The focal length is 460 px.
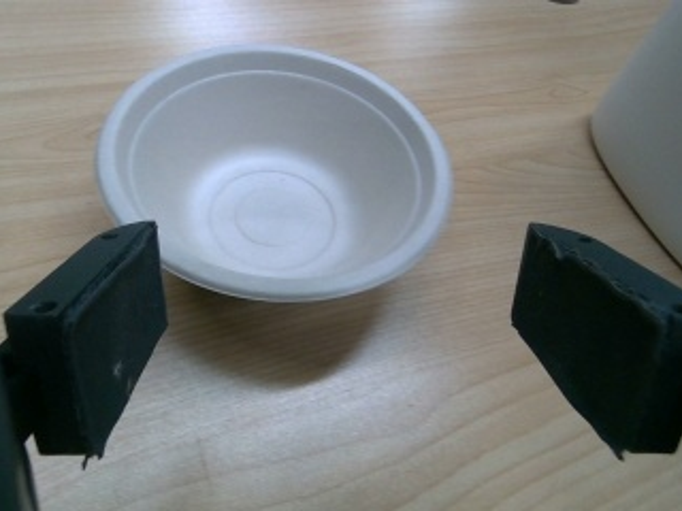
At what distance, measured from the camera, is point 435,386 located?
7.16 inches

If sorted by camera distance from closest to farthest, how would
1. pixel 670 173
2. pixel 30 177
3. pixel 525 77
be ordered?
1. pixel 30 177
2. pixel 670 173
3. pixel 525 77

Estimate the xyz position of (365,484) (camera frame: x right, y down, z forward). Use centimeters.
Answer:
(0.8, 7.7, 15.7)

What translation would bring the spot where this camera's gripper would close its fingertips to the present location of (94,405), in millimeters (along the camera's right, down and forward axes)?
(-41, 21, -43)

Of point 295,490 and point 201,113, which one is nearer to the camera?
point 295,490

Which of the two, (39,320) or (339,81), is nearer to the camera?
(39,320)

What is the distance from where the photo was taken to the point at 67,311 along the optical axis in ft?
0.212

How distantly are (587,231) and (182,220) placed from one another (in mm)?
202

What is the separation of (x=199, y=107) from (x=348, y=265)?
98mm

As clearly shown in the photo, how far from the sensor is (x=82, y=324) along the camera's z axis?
0.066m

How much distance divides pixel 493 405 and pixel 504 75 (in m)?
0.232

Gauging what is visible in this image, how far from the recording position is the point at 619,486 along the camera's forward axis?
174 millimetres

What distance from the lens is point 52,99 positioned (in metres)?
0.228

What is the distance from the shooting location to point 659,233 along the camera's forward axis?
0.820 ft

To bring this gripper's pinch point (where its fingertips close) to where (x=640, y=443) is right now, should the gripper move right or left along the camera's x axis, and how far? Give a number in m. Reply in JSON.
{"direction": "right", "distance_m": 0.044}

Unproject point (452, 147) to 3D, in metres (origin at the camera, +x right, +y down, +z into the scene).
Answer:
(0.062, -0.061, 0.265)

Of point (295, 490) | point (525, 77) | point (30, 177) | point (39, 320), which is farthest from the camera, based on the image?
point (525, 77)

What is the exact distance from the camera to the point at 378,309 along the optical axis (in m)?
0.196

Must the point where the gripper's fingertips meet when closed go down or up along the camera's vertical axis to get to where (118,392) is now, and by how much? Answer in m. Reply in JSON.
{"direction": "down", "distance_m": 0.022}

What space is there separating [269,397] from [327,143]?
12.0cm

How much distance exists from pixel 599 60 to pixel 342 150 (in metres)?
0.254

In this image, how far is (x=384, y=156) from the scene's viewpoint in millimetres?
206

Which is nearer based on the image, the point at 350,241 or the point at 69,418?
the point at 69,418

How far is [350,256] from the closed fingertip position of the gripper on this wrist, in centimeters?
8.3

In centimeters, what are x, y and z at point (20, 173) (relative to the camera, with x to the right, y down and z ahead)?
(-14.5, -3.7, 19.8)

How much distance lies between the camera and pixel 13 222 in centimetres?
18.4

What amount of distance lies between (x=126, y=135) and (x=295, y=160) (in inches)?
3.26
